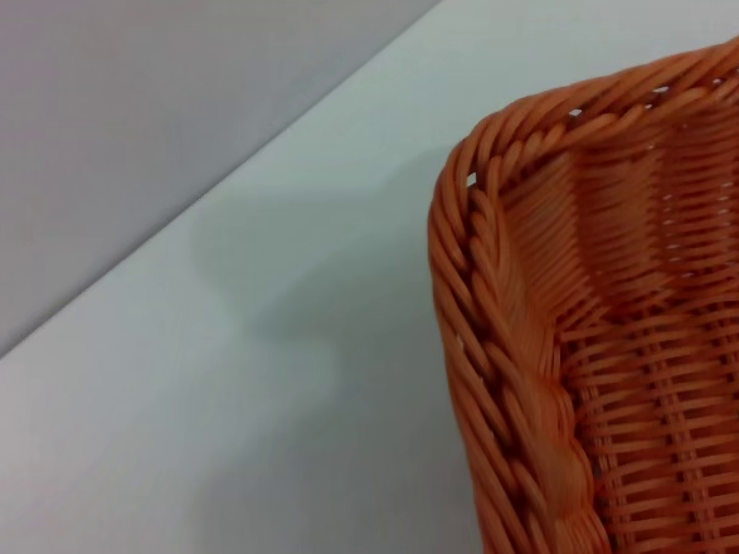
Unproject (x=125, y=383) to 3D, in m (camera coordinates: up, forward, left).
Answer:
(-0.039, 0.283, 0.090)

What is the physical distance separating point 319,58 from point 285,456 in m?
0.144

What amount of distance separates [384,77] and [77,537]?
0.676 feet

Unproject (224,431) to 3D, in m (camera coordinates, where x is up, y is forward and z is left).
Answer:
(-0.055, 0.274, 0.052)

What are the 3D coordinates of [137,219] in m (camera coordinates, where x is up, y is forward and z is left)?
(0.021, 0.278, 0.084)

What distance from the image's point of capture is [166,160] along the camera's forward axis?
26.4 cm

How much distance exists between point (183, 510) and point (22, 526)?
0.192 ft

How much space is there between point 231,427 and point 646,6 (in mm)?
225

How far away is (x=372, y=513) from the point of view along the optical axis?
0.260 metres

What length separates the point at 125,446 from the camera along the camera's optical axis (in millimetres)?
276

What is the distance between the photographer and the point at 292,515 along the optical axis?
0.862 feet

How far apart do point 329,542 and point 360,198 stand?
0.125 m

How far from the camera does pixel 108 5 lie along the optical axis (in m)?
0.197

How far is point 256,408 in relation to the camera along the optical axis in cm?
27.5

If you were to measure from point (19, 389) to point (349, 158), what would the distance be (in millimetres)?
151

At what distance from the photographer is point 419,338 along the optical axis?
0.902 feet

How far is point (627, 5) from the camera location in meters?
0.304

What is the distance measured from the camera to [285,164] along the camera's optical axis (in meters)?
0.300
